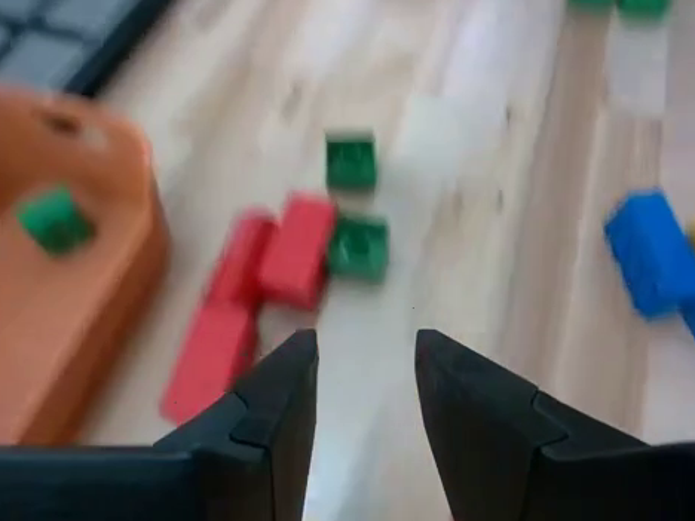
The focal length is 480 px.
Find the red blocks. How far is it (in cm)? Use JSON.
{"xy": [288, 254], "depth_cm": 26.3}
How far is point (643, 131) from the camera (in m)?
0.334
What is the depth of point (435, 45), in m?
0.385
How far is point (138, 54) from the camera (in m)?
0.395
